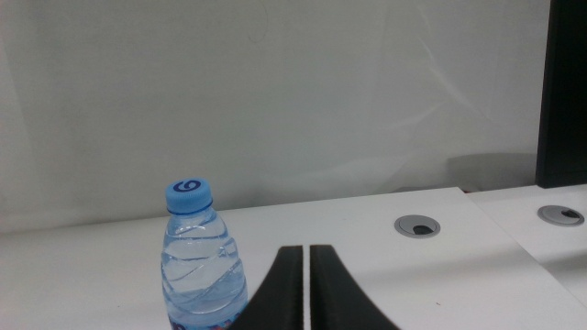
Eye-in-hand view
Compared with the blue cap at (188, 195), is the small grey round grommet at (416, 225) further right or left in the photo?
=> right
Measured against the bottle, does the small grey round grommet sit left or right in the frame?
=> right
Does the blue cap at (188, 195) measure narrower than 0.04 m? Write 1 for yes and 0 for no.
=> 1
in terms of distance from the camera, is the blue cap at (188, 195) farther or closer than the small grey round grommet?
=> closer
